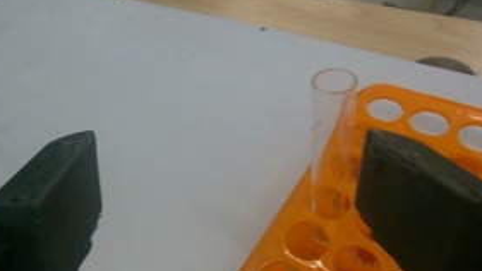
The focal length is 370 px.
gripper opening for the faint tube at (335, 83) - 1.4 centimeters
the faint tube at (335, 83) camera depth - 13.1 centimeters
